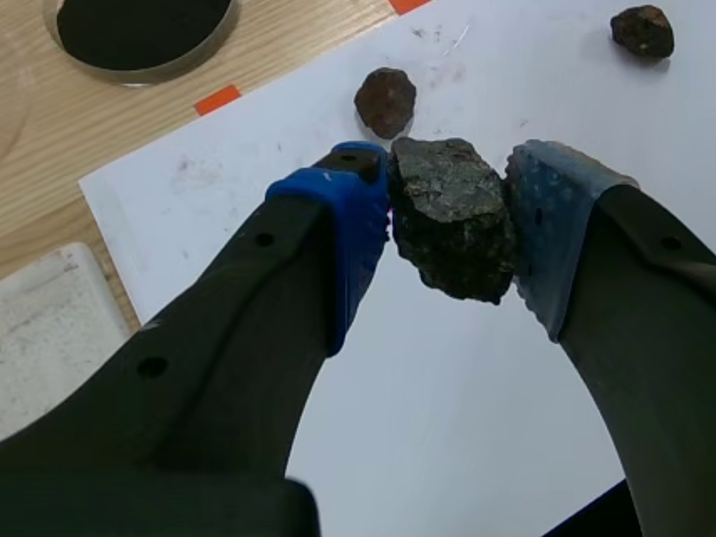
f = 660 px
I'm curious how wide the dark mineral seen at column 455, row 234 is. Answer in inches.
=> 0.9
